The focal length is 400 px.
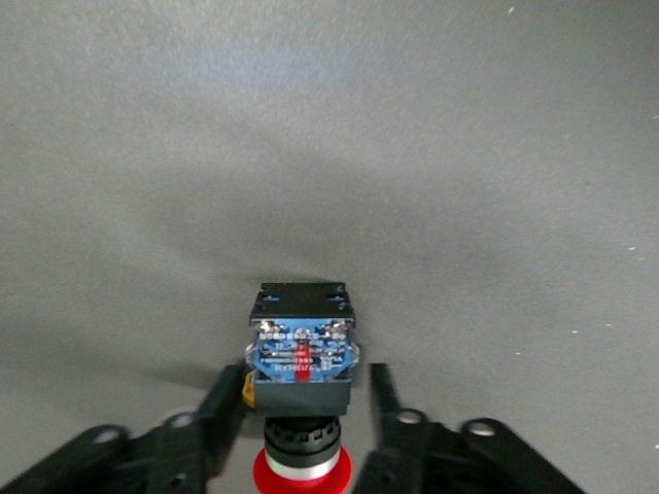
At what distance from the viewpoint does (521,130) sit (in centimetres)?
13.5

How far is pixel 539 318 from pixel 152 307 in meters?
0.149

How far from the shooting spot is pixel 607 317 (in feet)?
0.525

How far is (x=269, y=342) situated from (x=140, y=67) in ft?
0.308

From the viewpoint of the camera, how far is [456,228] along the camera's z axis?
14.4cm

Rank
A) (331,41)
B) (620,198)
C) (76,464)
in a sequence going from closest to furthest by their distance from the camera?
(76,464) → (331,41) → (620,198)

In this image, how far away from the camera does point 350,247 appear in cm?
14.4

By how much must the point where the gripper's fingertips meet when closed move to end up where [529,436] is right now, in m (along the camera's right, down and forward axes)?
(0.099, 0.021, 0.013)

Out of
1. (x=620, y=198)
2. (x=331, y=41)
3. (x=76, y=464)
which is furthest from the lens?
(x=620, y=198)

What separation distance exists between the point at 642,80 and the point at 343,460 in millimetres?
170

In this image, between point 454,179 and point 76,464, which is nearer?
point 76,464

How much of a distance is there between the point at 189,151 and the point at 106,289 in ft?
0.197

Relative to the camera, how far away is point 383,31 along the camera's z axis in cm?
12.3

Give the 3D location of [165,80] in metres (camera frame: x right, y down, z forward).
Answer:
(-0.052, -0.053, 0.124)

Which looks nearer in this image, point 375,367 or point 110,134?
point 110,134

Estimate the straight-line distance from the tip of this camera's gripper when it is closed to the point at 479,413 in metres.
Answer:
0.074

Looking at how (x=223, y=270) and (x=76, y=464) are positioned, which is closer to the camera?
(x=76, y=464)

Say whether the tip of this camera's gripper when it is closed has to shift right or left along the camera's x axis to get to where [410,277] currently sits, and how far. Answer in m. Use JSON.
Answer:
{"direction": "right", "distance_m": 0.039}

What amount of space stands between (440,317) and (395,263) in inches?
1.15

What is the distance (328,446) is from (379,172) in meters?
0.095

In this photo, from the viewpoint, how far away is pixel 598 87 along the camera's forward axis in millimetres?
132

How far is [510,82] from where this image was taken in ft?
0.425

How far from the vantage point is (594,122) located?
135 mm

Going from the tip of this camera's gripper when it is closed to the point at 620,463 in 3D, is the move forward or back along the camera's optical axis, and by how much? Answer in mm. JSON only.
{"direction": "forward", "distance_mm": 21}

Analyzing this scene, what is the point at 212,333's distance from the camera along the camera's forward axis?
0.152m

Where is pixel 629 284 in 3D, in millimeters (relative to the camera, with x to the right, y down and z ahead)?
(117, 13, 156)

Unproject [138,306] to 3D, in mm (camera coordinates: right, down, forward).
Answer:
(-72, 20, 147)
